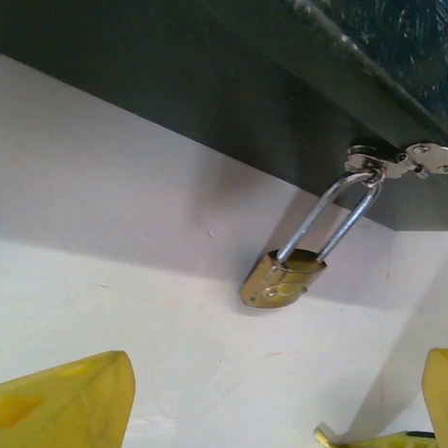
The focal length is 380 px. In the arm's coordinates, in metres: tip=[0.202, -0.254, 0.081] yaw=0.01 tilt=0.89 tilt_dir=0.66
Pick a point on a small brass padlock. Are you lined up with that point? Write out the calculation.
Small brass padlock: pixel (282, 277)
Where the gripper would land if lowered straight down: (161, 326)
Offset right in the picture ≈ 0.039 m
Offset up in the picture ≈ 0.017 m
Picture right, in the arm's axes = (cos(yaw), sin(yaw)) = (cos(0.01), sin(0.01)) = (1.000, 0.010)
Picture up, in the arm's axes = (-sin(yaw), cos(yaw)) = (-0.010, 1.000)
Move = offset right × picture right + offset up × picture up = 0.039 × (1.000, 0.010) + 0.017 × (-0.010, 1.000) = (0.039, 0.017) m
Goal = tip + move = (0.202, -0.254) + (0.039, 0.017) = (0.241, -0.237) m
Distance to move = √(0.039² + 0.017²) = 0.043 m
Lined up (within 0.02 m)? 0.043 ≥ 0.02, so no
